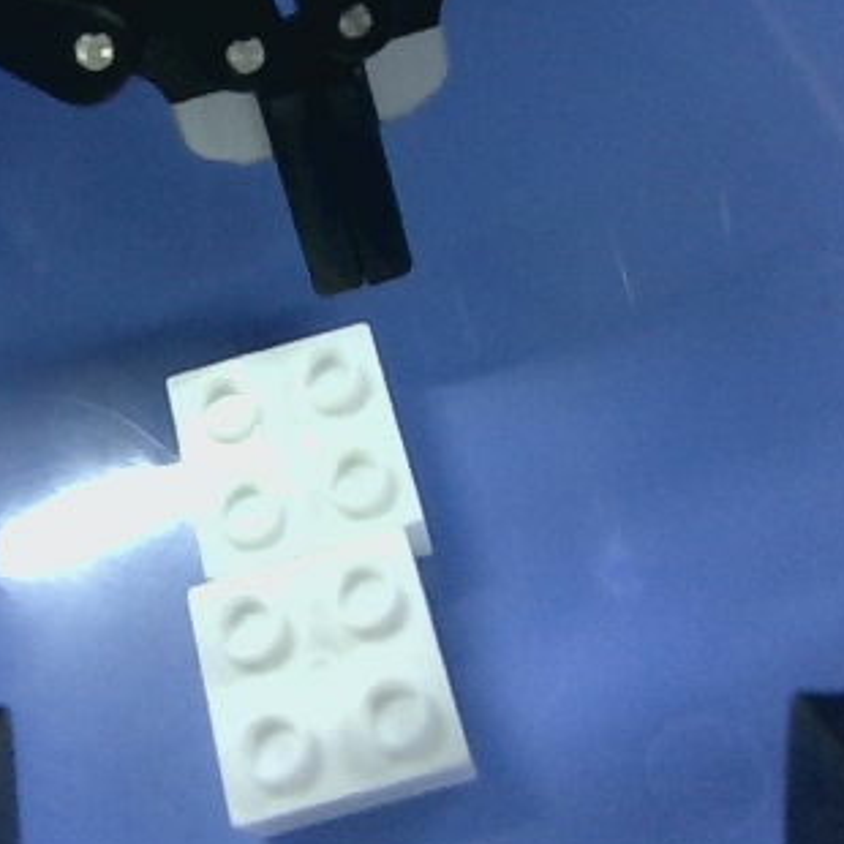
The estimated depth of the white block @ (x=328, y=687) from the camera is 17 cm.
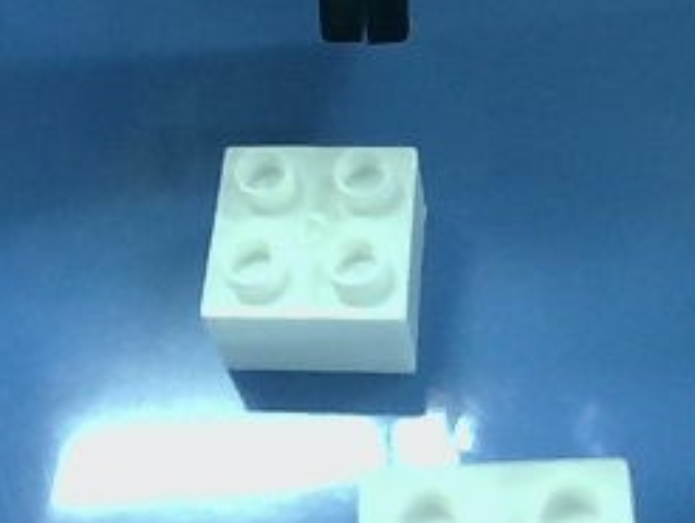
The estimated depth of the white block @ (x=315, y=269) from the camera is 20 cm.
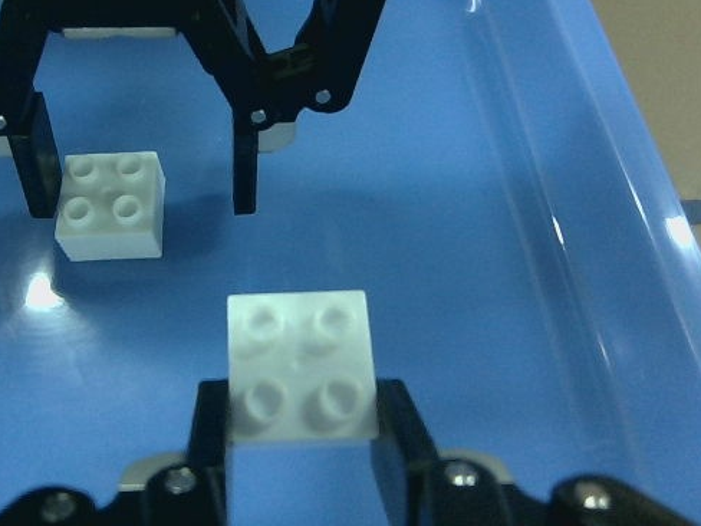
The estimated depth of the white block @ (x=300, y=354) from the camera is 14 cm.
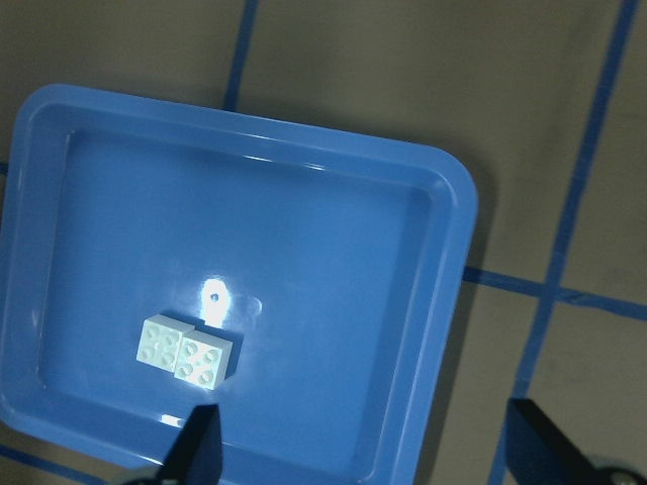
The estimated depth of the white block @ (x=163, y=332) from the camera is 33 cm.
